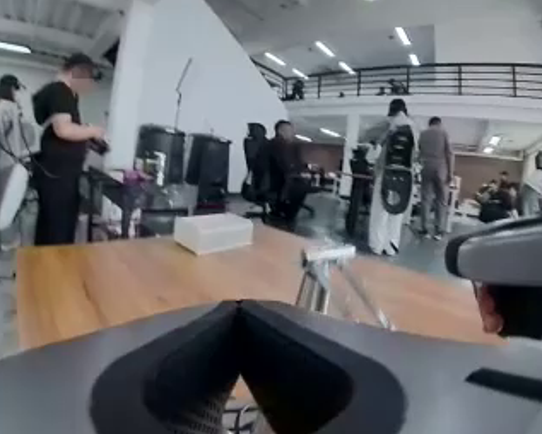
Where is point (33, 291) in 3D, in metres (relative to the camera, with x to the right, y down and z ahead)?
(-0.489, 0.179, 0.412)

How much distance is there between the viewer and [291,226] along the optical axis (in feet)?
11.236

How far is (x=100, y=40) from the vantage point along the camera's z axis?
2.974 metres

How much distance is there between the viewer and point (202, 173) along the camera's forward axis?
3629mm

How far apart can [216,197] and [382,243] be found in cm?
242.1

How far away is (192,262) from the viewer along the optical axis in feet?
2.425

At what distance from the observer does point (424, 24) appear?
526.4cm

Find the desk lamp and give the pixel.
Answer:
[325, 265]

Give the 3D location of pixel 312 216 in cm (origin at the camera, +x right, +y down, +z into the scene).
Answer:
(68.3, -0.8, 431.6)

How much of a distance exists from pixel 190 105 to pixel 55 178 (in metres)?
2.805

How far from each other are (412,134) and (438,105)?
15.301 feet

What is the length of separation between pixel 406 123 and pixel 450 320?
2248mm

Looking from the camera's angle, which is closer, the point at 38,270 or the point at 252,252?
the point at 38,270

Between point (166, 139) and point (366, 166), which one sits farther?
point (366, 166)

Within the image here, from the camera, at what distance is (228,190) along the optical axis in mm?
4469

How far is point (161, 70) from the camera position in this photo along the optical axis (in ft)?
9.963

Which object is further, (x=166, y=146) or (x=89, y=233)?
(x=166, y=146)

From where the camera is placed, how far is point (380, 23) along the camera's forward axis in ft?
19.242
